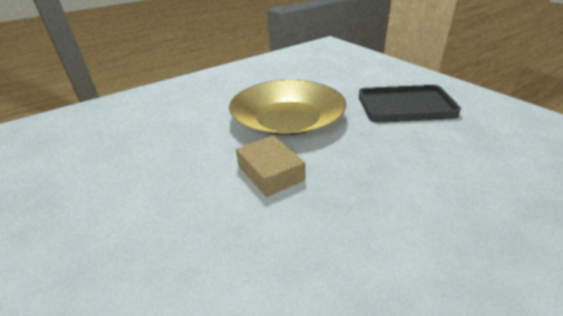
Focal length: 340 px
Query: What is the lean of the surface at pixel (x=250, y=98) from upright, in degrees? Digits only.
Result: 58
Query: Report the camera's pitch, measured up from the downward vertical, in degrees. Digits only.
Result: 55
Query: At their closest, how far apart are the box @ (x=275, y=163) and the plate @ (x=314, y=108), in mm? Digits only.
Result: 9
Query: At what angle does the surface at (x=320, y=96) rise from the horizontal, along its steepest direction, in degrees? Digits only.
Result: 32
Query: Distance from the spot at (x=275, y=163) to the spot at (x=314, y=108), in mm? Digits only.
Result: 169
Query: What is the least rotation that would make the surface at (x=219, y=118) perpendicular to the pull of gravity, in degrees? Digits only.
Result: 0
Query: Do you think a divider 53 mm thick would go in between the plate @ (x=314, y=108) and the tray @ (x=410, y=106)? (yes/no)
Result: no
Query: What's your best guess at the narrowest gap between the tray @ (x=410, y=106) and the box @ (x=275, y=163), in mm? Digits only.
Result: 147
